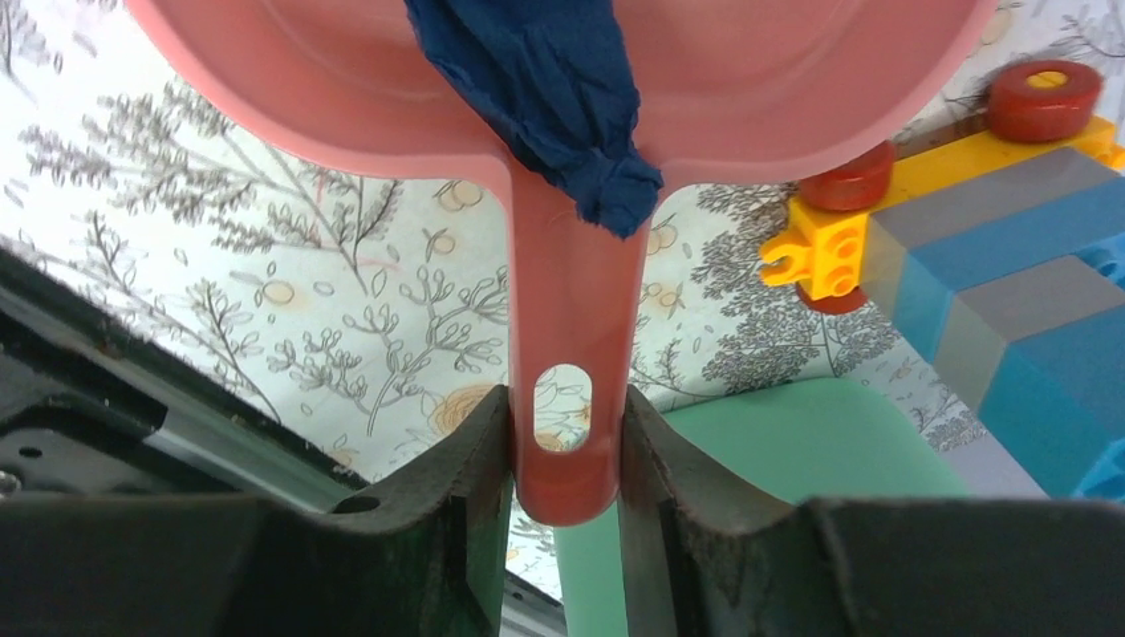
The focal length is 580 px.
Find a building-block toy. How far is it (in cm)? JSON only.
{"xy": [1002, 312], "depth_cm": 14.2}
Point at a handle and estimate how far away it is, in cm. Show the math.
Position in the image: (576, 266)
Edge pixels: (511, 343), (629, 357)
Size in pixels = √((629 - 511)² + (357 - 343)²) = 119 px
True size ≈ 2.4 cm
Depth = focal length × true size / size in pixels = 580 × 2.4 / 119 = 11.7 cm
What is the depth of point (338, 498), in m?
0.27
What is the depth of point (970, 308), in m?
0.14
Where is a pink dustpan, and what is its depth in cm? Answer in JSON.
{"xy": [783, 82], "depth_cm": 11.4}
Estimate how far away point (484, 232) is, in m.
0.18
